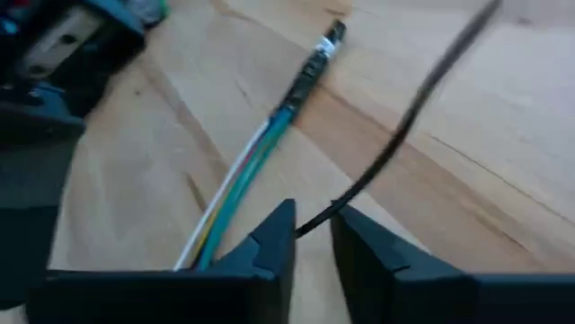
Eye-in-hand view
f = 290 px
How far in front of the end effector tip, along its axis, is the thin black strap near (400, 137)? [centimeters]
3.5 cm from the fingertips.
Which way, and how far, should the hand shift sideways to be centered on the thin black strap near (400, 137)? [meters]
Should be 0.041 m right.
